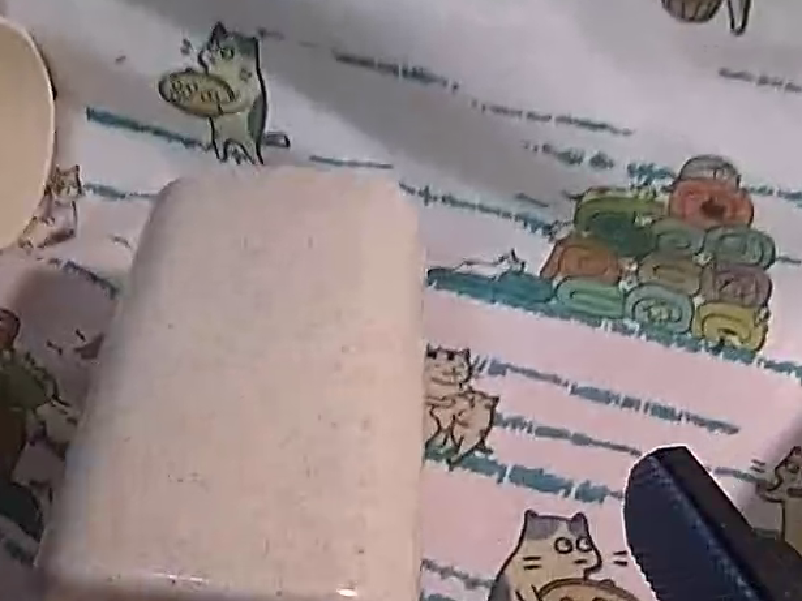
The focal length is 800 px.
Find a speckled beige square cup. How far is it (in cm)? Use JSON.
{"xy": [232, 526], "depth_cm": 11.8}
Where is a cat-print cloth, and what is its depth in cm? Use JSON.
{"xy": [719, 37], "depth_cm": 18.9}
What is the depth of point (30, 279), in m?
0.258
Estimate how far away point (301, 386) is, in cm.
13.6
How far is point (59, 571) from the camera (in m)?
0.116
